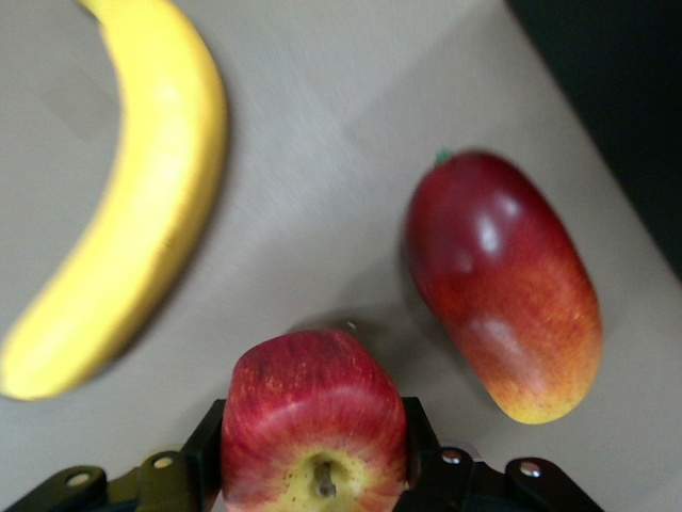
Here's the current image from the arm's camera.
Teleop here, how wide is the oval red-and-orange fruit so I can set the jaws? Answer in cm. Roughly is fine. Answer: 6
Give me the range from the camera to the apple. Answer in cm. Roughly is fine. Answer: 13
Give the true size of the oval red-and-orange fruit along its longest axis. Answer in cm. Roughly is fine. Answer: 11
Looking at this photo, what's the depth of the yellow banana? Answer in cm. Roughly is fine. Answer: 16
